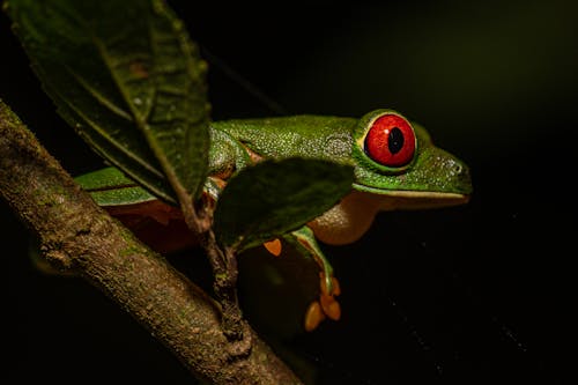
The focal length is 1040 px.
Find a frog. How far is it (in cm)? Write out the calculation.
Position in the image: (316, 137)
Edge pixels: (97, 202), (468, 171)
Size in the image = sqrt((468 - 97)^2 + (202 - 171)^2) = 372 px
True size ≈ 6.6 cm
Depth = focal length * true size / size in the image = 1040 * 6.6 / 372 = 18.5 cm
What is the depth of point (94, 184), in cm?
17.7
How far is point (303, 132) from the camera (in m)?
0.190
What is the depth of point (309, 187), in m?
0.135
